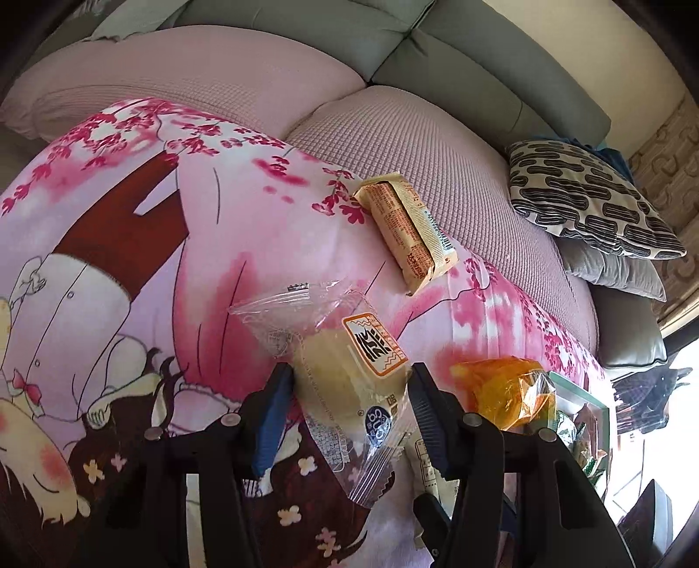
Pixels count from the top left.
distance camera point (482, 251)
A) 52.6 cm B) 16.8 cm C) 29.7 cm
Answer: C)
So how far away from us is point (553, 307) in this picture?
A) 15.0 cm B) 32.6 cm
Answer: B)
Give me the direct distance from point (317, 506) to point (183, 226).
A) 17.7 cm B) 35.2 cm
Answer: A)
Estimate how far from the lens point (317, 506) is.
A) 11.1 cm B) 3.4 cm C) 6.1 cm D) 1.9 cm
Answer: A)
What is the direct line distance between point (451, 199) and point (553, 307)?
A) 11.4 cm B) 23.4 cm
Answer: B)
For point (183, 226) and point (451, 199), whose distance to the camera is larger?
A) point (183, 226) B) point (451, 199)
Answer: B)
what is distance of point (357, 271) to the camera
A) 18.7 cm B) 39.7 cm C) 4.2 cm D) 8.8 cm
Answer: A)
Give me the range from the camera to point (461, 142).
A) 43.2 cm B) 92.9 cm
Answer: A)
